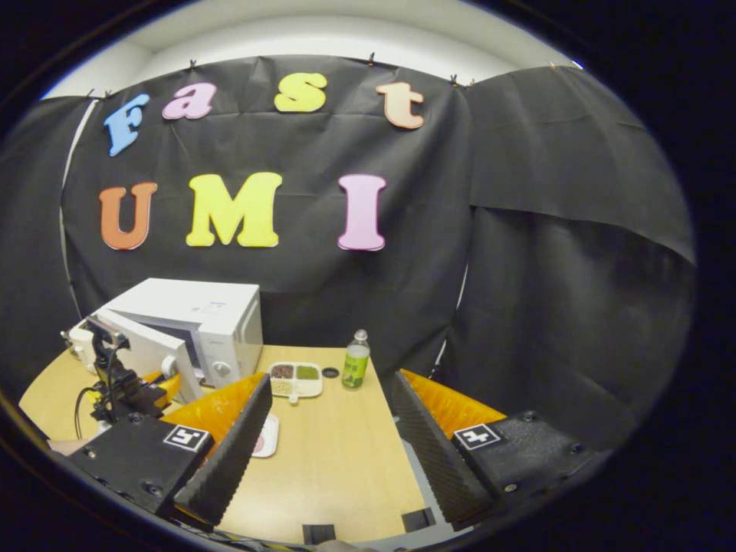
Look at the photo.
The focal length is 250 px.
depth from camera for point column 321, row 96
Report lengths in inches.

25.6 inches.

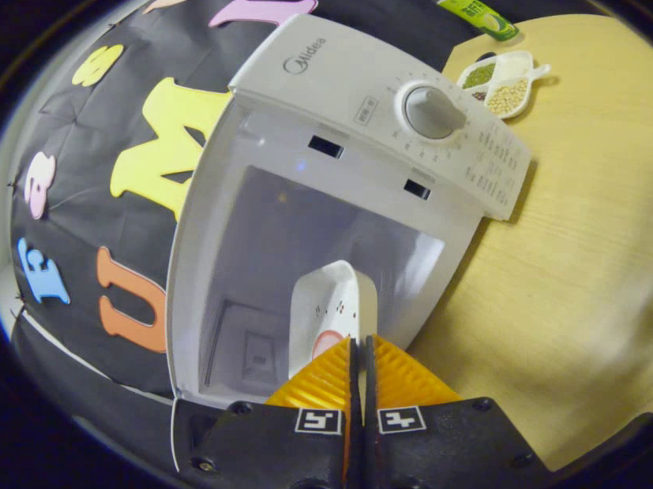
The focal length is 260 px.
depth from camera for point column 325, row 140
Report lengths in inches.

5.8 inches.

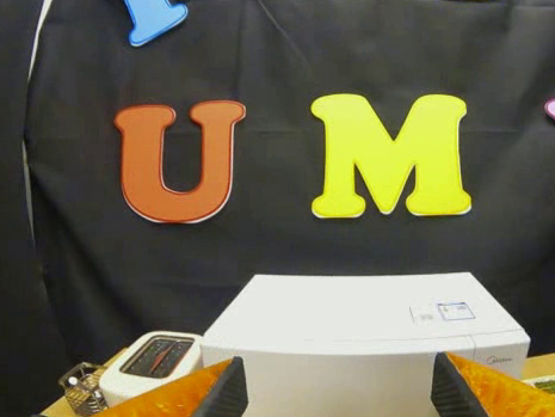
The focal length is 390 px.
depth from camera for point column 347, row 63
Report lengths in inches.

28.1 inches.

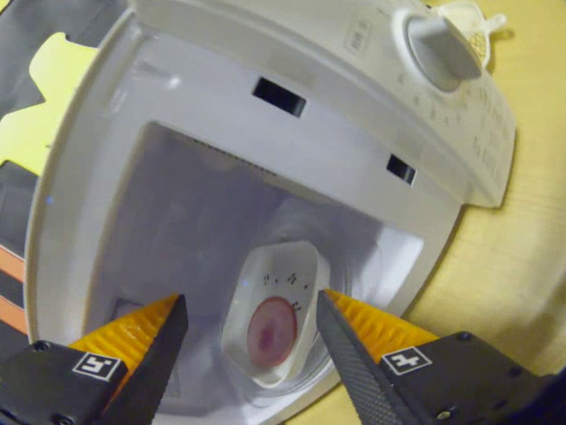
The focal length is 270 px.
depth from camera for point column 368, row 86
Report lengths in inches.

3.3 inches.

